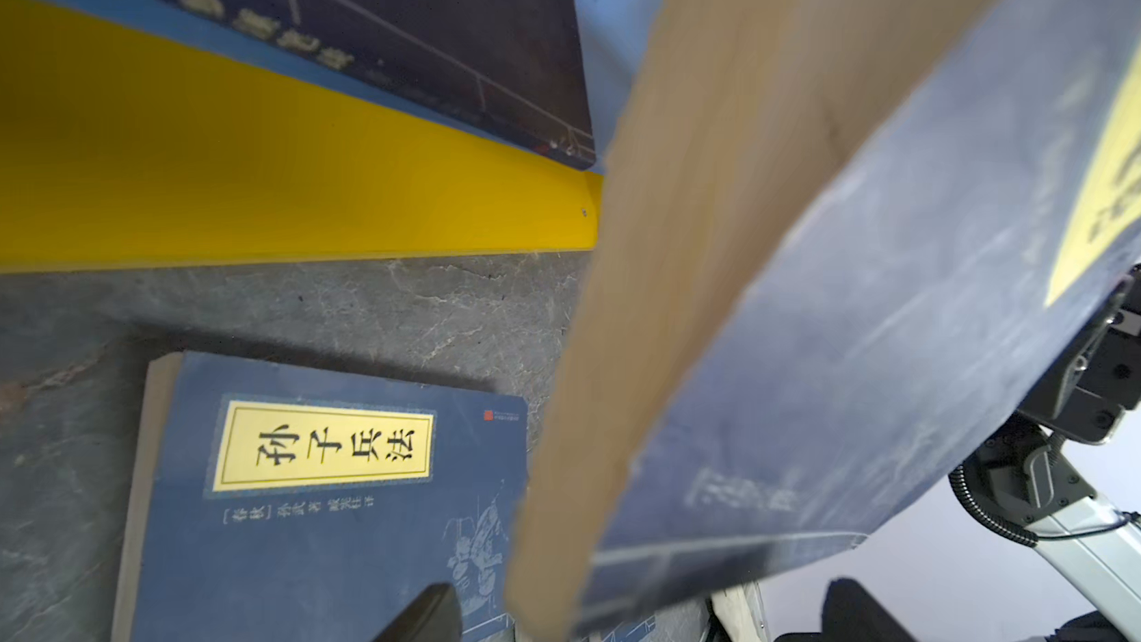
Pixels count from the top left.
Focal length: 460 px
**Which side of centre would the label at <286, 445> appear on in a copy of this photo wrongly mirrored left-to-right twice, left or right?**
Left.

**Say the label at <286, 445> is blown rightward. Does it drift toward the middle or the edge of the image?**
The middle.

